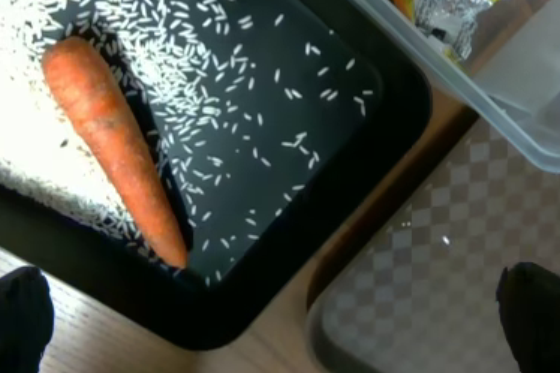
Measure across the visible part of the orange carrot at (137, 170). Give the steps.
Actual size ~ 12.1 cm
Edge pixels: (56, 43), (183, 241)
Size in pixels = sqrt((183 - 56)**2 + (241 - 43)**2) = 235 px
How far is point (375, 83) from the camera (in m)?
0.27
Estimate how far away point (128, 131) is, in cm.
23.4
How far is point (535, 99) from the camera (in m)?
0.22
